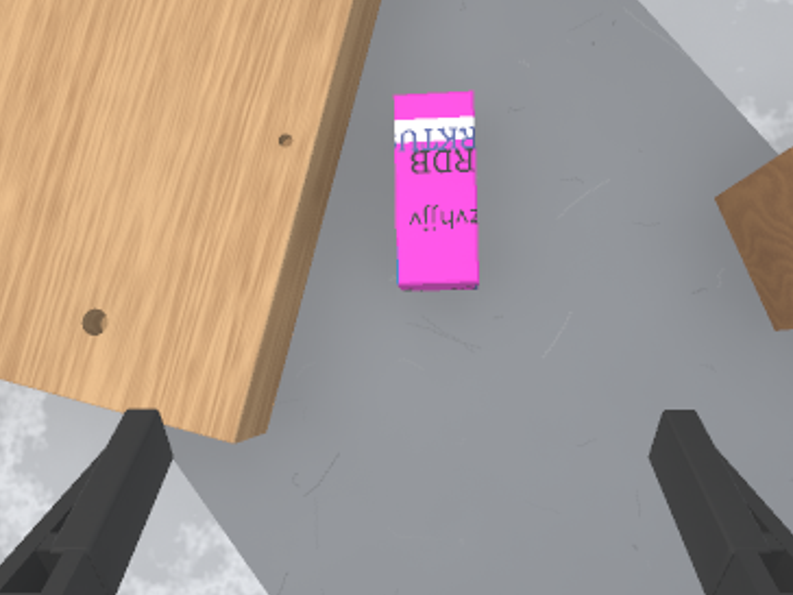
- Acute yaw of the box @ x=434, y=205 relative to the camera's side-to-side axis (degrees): 89 degrees
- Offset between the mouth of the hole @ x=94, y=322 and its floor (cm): 1.1 cm
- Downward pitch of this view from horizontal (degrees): 81 degrees
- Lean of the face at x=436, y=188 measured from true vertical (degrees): 90 degrees
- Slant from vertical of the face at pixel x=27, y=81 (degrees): 90 degrees
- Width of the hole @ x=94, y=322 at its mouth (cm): 0.9 cm
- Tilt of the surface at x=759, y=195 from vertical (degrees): 0 degrees
